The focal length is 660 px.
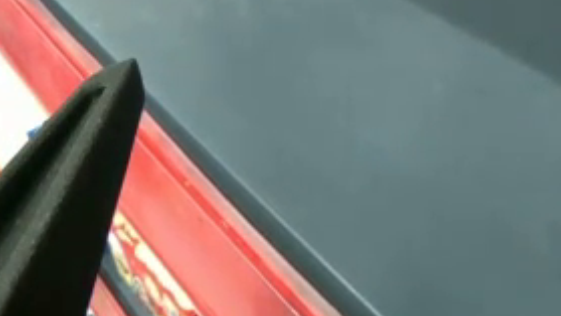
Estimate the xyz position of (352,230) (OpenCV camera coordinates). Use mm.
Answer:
(28, 27, 252)

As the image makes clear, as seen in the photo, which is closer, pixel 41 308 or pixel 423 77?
pixel 41 308

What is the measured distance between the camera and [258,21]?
35.4 centimetres

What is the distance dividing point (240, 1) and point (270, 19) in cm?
2.6

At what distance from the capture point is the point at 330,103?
302 millimetres

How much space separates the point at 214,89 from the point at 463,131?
12.0cm

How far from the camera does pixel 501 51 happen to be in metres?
0.314

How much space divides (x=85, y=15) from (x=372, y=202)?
21.5 centimetres

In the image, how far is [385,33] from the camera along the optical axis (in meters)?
0.335

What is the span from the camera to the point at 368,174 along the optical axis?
0.270 m

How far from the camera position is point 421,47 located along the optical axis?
12.75 inches

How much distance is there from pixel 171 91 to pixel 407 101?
11.3cm

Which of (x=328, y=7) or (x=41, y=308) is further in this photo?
(x=328, y=7)

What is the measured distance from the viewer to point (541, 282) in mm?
225

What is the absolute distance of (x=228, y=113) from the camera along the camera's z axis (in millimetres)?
306

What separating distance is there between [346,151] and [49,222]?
201mm

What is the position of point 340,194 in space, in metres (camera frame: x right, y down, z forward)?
(0.025, 0.014, 0.264)

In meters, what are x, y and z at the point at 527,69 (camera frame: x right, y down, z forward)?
(0.119, -0.042, 0.303)

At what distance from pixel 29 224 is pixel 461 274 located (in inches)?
6.96

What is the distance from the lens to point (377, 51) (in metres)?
0.325
